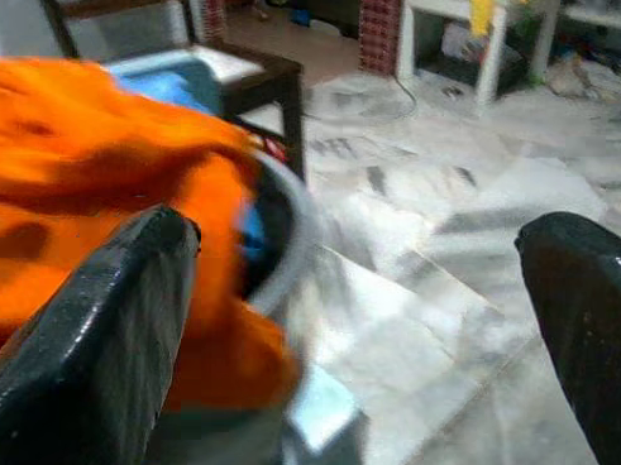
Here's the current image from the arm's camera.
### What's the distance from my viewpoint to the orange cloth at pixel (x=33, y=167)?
9.8 inches

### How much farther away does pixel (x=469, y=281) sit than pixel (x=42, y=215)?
36.5 inches

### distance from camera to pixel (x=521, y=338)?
41.4 inches

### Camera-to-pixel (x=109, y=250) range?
3.0 inches

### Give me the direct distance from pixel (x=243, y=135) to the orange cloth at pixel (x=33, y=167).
5.2 inches

